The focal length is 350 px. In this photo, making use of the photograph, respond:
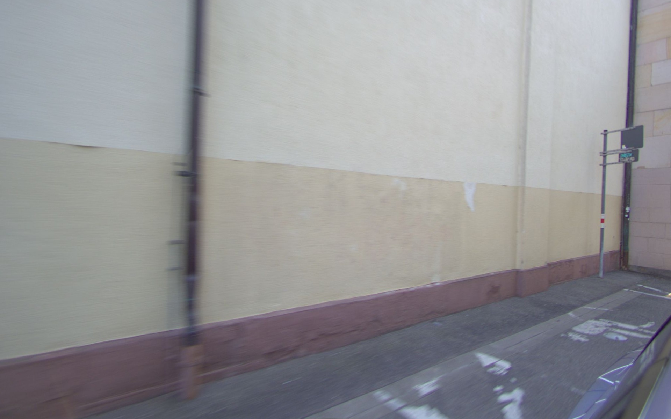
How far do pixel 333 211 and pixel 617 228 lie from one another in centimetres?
846

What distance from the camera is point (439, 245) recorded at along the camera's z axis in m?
4.49

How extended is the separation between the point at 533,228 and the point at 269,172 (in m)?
4.73

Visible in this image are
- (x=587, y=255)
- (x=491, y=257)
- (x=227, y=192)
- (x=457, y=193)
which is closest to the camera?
(x=227, y=192)

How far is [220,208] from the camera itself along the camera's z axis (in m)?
2.87

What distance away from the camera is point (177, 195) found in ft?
8.79

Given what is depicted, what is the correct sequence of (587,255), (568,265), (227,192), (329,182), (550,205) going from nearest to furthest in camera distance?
(227,192) < (329,182) < (550,205) < (568,265) < (587,255)

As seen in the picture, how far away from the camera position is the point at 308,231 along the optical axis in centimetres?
336

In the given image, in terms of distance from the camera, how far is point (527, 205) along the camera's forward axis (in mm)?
5587

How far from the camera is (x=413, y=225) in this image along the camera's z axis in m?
4.20

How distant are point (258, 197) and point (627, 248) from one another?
31.7 feet

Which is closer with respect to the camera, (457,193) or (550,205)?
(457,193)

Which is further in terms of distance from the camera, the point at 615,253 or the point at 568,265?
the point at 615,253

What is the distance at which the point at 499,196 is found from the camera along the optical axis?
5.30 metres

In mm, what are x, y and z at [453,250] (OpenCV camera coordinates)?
(1640, 576, 4640)

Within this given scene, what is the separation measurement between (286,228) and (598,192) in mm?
7631

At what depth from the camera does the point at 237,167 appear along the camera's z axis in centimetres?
295

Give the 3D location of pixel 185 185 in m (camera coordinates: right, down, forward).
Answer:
(-1.12, -0.14, 2.65)

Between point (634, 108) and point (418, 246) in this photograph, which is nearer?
point (418, 246)

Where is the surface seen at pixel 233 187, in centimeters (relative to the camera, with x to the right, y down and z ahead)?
(-83, -15, 294)

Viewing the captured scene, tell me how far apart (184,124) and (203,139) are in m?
0.20

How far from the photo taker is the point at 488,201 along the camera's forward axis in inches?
201

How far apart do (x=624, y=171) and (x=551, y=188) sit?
4.23 meters
